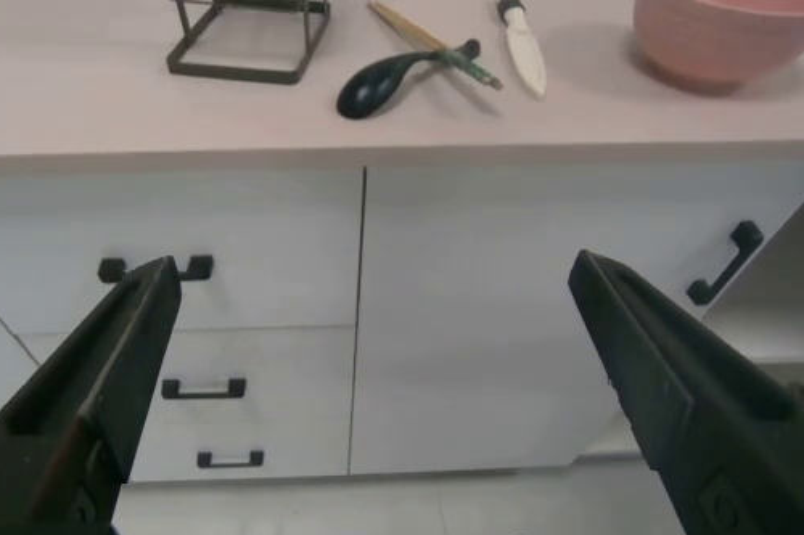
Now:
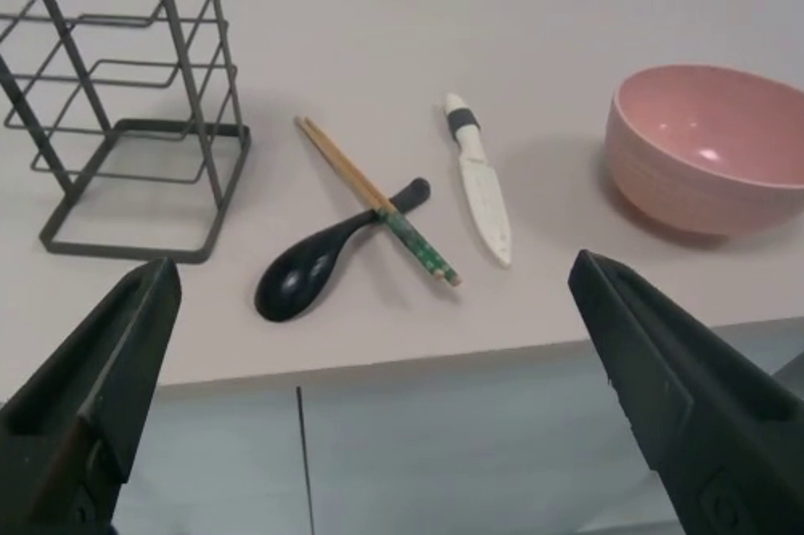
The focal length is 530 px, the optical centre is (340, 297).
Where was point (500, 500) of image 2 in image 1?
[526, 386]
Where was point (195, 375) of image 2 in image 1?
[284, 144]
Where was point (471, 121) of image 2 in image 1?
[518, 4]
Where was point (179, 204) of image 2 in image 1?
[274, 50]
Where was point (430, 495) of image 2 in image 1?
[461, 363]
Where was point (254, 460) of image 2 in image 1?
[317, 276]
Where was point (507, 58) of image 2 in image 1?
out of view
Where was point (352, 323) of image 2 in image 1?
[413, 123]
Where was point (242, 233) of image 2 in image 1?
[324, 69]
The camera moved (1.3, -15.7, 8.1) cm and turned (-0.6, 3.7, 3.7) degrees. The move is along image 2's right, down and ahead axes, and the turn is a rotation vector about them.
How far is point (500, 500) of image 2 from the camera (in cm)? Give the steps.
In image 1: (526, 386)
Lens distortion: small
Corrected for the turn = (526, 386) rotated by (0.6, -3.7, -3.7) degrees = (493, 368)
Shift in y = 368 - 500 = -132 px
Pixels from centre = 368 - 297 = 71 px
Depth = (focal length × move down - pixels from centre × move ahead) / shift = (530 × (-15.7) - 71 × 8.1) / (-132) = (-8321 - 575.1) / (-132) = -8896.1 / (-132) = 67.4 cm
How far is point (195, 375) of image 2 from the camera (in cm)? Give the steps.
In image 1: (284, 144)
Lens distortion: small
Corrected for the turn = (284, 144) rotated by (0.6, -3.7, -3.7) degrees = (239, 142)
Shift in y = 142 - 375 = -233 px
Pixels from centre = 142 - 297 = -155 px
Depth = (focal length × move down - pixels from centre × move ahead) / shift = (530 × (-15.7) - (-155) × 8.1) / (-233) = (-8321 - (-1255.5)) / (-233) = -7065.5 / (-233) = 30.3 cm
